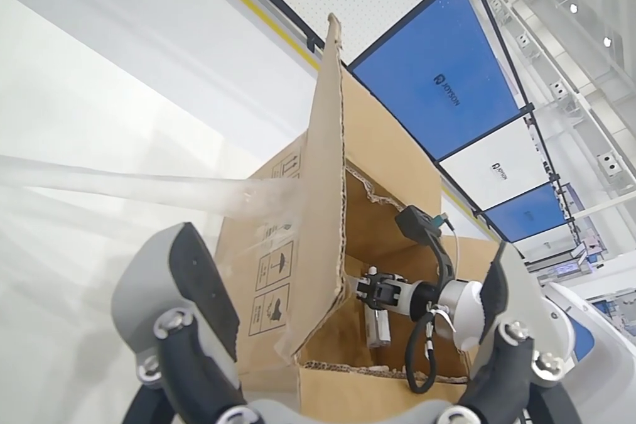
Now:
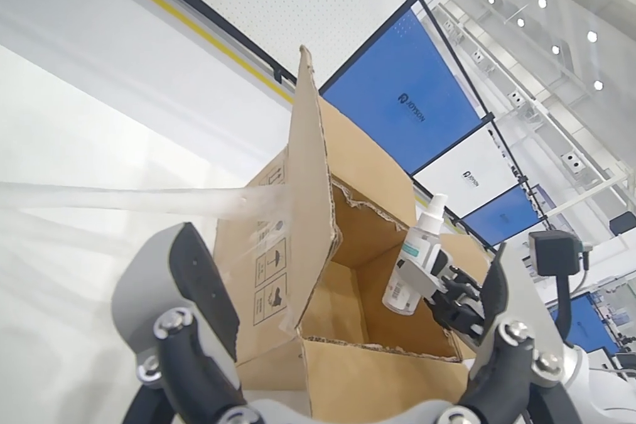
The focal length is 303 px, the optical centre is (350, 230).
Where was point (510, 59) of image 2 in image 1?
[557, 47]
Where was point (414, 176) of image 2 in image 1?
[441, 163]
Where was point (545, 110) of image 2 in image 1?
[588, 105]
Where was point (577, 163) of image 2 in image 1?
[613, 165]
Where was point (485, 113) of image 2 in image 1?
[525, 103]
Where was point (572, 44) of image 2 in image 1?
[625, 38]
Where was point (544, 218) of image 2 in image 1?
[571, 220]
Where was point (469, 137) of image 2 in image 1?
[504, 127]
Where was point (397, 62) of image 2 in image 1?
[438, 39]
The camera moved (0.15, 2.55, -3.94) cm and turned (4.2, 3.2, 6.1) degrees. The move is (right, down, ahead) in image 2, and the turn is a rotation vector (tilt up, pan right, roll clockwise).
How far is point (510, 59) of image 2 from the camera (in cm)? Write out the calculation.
In image 1: (557, 47)
Lens distortion: too large to triangulate
Estimated depth ≈ 615.8 cm
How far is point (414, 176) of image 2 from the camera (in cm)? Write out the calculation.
In image 1: (441, 163)
Lens distortion: small
Corrected for the turn = (441, 163) rotated by (-4.2, -3.2, -6.1) degrees = (416, 179)
Disparity in y = 179 - 176 = 3 px, too small to triangulate
Estimated depth ≈ 342.3 cm
